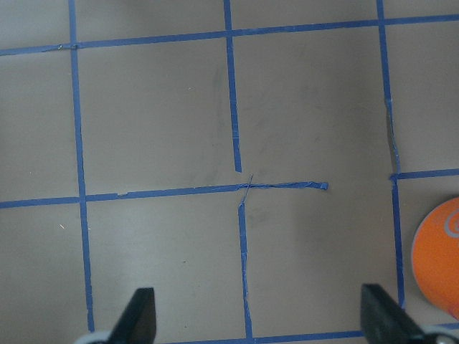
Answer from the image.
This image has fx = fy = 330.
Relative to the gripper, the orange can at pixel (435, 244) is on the right.
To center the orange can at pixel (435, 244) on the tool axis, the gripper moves 26.6 centimeters right and 7.0 centimeters down.
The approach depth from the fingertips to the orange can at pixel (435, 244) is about 29.1 centimeters.
